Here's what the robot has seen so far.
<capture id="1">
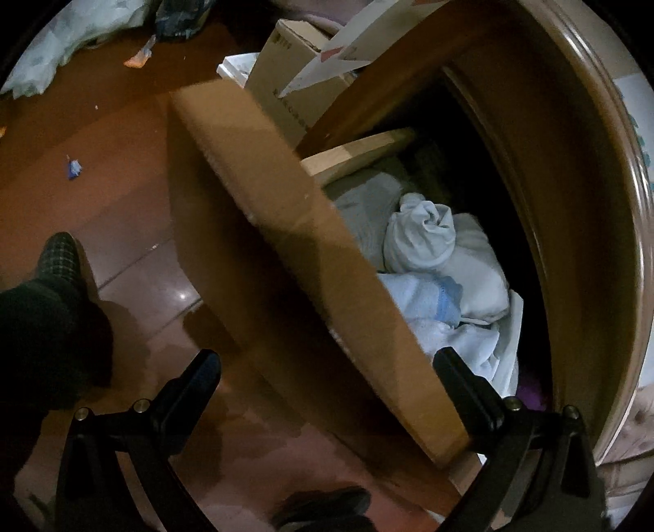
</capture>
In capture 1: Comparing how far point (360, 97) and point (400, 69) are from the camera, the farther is point (360, 97).
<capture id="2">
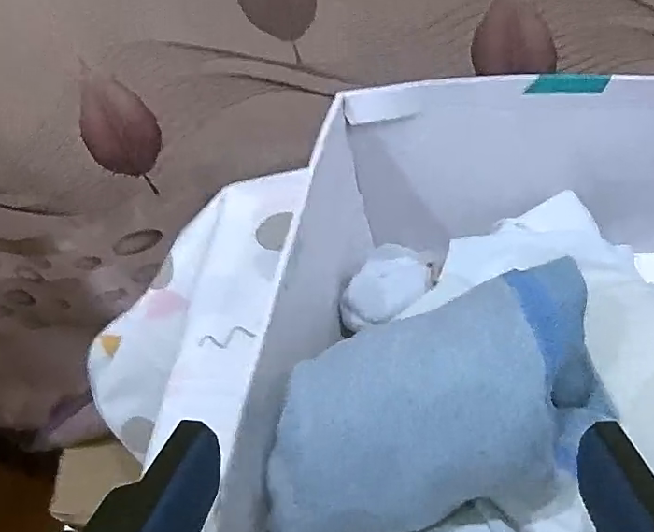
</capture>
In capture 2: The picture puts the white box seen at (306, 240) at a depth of 20 cm.
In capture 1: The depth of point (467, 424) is 7 cm.
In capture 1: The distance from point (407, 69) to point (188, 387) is 19 cm.
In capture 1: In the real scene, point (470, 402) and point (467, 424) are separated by 1 cm, point to point.
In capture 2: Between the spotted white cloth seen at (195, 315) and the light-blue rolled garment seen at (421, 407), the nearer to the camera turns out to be the light-blue rolled garment.
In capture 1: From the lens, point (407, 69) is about 11 cm away.
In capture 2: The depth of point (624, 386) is 16 cm.
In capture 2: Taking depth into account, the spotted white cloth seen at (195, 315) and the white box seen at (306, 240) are 15 cm apart.
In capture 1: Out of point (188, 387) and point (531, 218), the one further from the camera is point (531, 218).
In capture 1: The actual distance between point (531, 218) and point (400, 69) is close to 12 cm.
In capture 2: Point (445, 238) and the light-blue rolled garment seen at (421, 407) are 19 cm apart.
